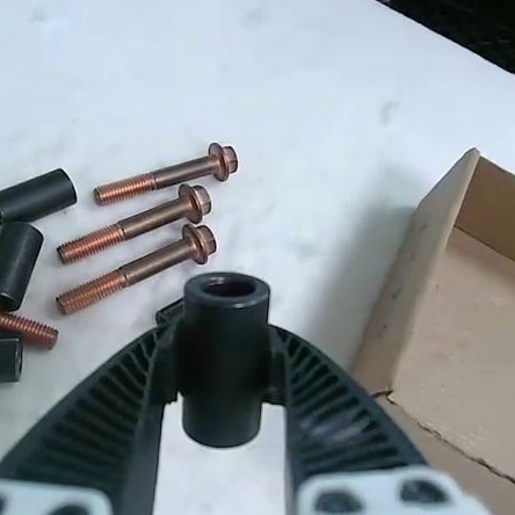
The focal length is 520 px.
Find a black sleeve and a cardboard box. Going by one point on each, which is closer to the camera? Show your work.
Black sleeve: at (225, 374), depth ≈ 12.2 cm
Cardboard box: at (422, 269), depth ≈ 24.3 cm
Comparison: 12.2 < 24.3
Closer: black sleeve
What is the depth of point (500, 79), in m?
0.438
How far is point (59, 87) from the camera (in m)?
0.303
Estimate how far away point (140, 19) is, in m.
0.360
